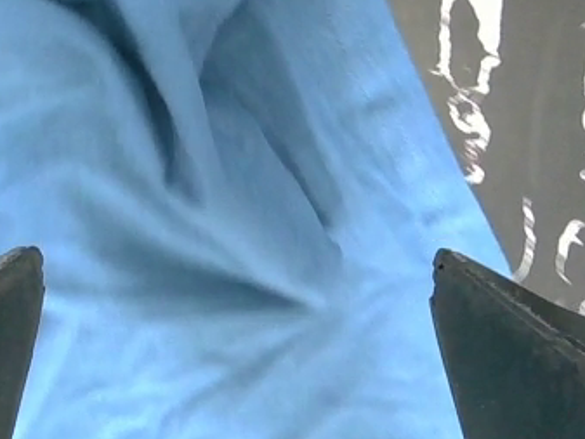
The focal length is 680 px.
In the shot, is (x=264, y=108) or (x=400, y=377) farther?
(x=400, y=377)

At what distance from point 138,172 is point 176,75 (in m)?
0.033

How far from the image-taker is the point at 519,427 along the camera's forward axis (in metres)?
0.108

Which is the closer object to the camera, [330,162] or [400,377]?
[330,162]

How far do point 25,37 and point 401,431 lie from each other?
0.735 feet

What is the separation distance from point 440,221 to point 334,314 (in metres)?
0.053

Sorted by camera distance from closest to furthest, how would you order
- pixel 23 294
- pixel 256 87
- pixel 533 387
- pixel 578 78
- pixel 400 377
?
pixel 533 387
pixel 23 294
pixel 256 87
pixel 578 78
pixel 400 377

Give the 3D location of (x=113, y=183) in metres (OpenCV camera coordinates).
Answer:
(-0.053, -0.011, 0.199)

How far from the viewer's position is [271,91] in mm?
211

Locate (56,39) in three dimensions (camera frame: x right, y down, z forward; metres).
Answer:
(-0.062, -0.047, 0.172)

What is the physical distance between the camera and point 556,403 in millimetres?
96

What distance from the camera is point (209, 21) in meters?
0.184

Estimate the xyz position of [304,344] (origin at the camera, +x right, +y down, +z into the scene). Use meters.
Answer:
(0.004, 0.048, 0.268)

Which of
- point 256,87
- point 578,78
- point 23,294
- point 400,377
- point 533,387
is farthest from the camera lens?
point 400,377

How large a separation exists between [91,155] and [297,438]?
16.1 centimetres

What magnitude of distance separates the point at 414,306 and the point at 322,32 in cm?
11.6

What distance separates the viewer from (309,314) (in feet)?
0.853

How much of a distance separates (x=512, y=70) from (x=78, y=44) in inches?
5.52

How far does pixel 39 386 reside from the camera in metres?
0.251

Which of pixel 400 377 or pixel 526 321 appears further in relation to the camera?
pixel 400 377

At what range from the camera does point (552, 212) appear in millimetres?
261

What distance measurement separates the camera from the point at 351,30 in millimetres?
205

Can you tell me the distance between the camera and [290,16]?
0.199 m
